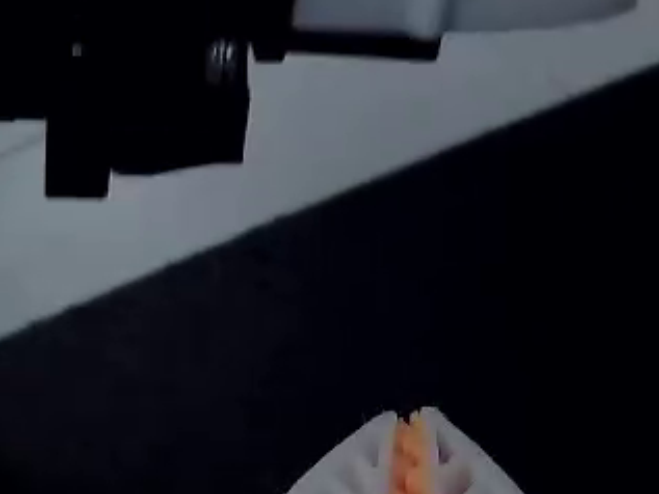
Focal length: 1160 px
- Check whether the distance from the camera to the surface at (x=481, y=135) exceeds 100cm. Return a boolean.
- false
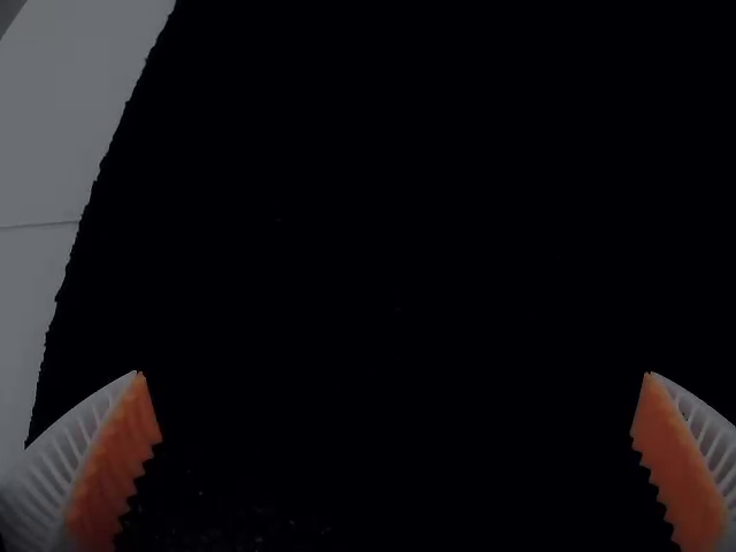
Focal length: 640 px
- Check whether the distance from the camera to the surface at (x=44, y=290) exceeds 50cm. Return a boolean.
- false
